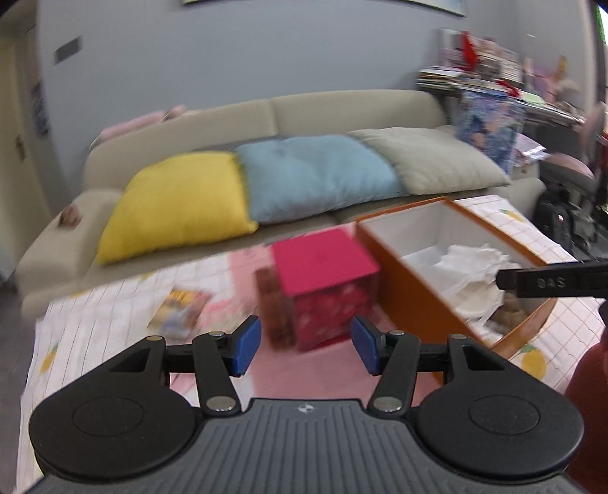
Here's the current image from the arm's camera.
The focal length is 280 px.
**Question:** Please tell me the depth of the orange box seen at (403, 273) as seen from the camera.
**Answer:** ~35.3cm

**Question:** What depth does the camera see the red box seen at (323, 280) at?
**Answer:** ~33.7cm

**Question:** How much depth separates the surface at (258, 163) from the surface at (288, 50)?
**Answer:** ~43.8cm

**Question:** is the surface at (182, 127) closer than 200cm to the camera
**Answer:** Yep

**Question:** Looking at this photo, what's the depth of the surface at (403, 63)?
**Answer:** ~135.5cm

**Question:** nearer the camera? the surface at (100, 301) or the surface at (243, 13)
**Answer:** The surface at (100, 301)

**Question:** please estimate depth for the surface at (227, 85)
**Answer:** ~120.8cm

